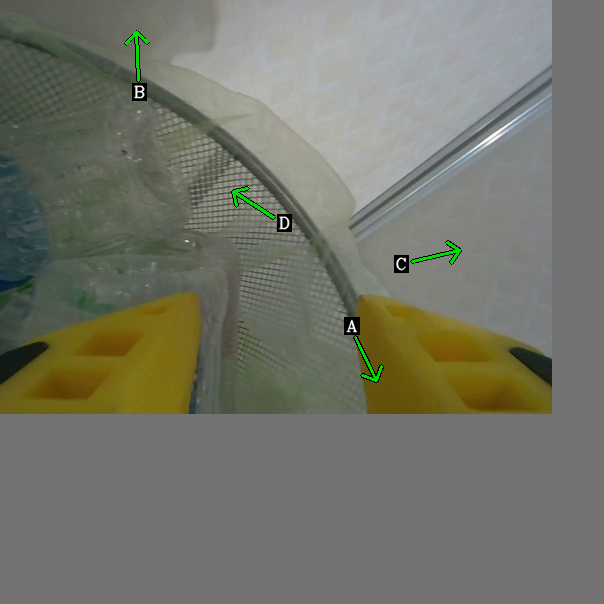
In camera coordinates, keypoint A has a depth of 3.0 inches.
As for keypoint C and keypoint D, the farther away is keypoint C.
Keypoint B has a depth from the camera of 8.3 inches.
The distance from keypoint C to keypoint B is 22.1 inches.
